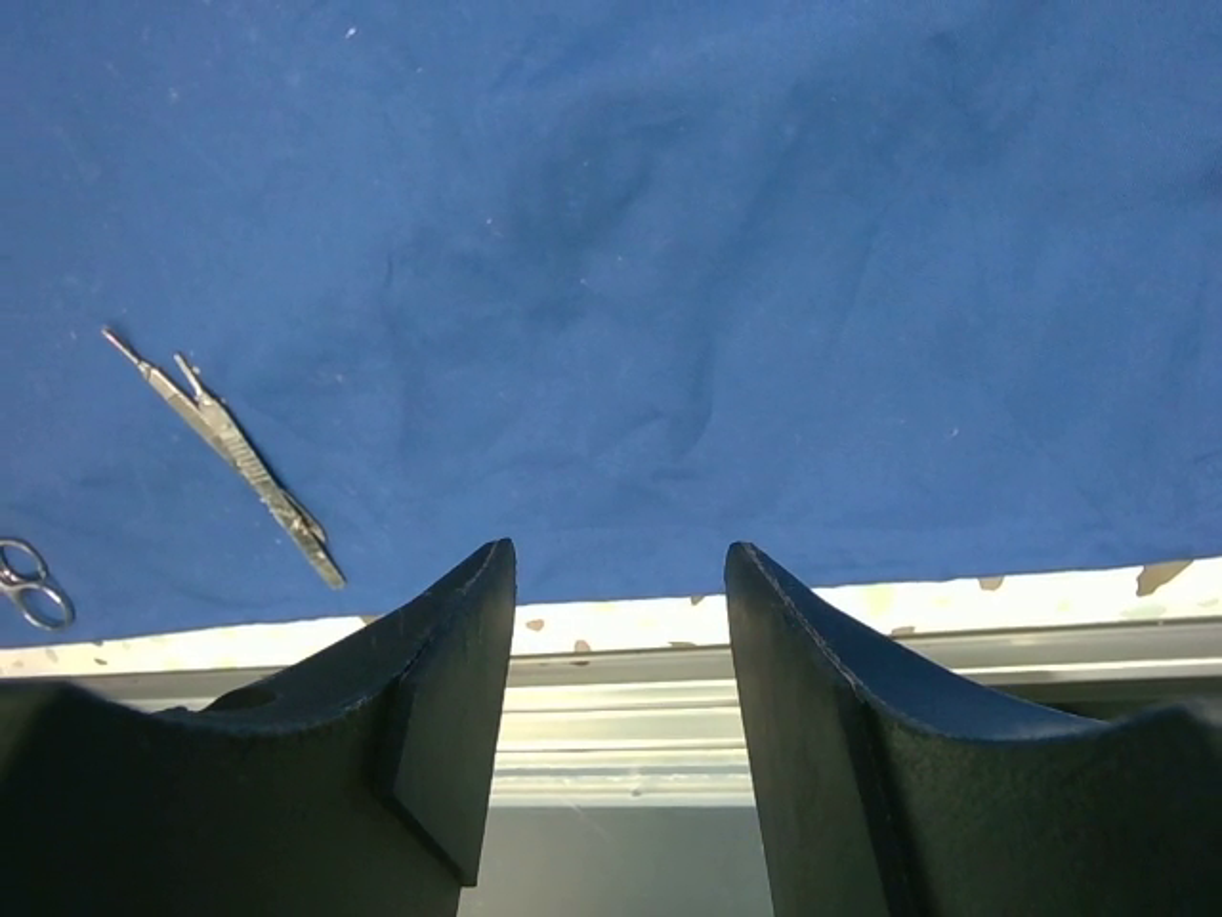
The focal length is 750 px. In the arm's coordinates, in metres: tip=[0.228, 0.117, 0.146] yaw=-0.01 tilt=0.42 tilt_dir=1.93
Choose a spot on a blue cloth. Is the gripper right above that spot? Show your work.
Blue cloth: pixel (631, 285)
Where the gripper would land: (683, 348)
Offset right in the image ≈ -0.018 m
Offset up in the image ≈ 0.022 m
Image right, in the arm's axes = (cos(yaw), sin(yaw)) = (cos(-0.01), sin(-0.01)) = (1.000, -0.010)
Image up, in the arm's axes = (-sin(yaw), cos(yaw)) = (0.010, 1.000)
Move = offset right × image right + offset up × image up = -0.018 × (1.000, -0.010) + 0.022 × (0.010, 1.000) = (-0.018, 0.022) m
New position = tip + move = (0.228, 0.117) + (-0.018, 0.022) = (0.210, 0.139) m
Distance to move = √((-0.018)² + 0.022²) = 0.028 m
Lined up (within 0.02 m)? 0.028 ≥ 0.02, so no
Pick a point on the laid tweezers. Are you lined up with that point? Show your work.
Laid tweezers: pixel (205, 411)
Where the gripper would land: (683, 348)
Offset right in the image ≈ -0.193 m
Offset up in the image ≈ -0.035 m
Image right, in the arm's axes = (cos(yaw), sin(yaw)) = (cos(-0.01), sin(-0.01)) = (1.000, -0.010)
Image up, in the arm's axes = (-sin(yaw), cos(yaw)) = (0.010, 1.000)
Move = offset right × image right + offset up × image up = -0.193 × (1.000, -0.010) + (-0.035) × (0.010, 1.000) = (-0.193, -0.033) m
New position = tip + move = (0.228, 0.117) + (-0.193, -0.033) = (0.035, 0.084) m
Distance to move = √((-0.193)² + (-0.033)²) = 0.196 m
Lined up (within 0.02 m)? 0.196 ≥ 0.02, so no
